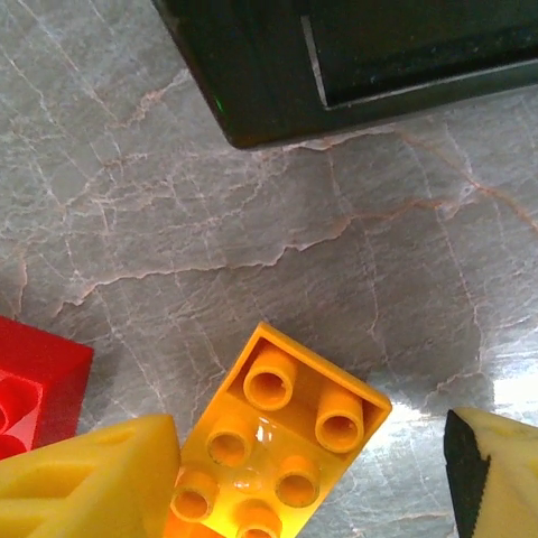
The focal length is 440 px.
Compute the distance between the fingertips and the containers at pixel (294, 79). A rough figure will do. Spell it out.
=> Seventy millimetres
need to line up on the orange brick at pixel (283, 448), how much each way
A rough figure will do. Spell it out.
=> Left seven millimetres and down three millimetres
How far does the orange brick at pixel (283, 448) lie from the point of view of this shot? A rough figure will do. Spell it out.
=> Ninety-three millimetres
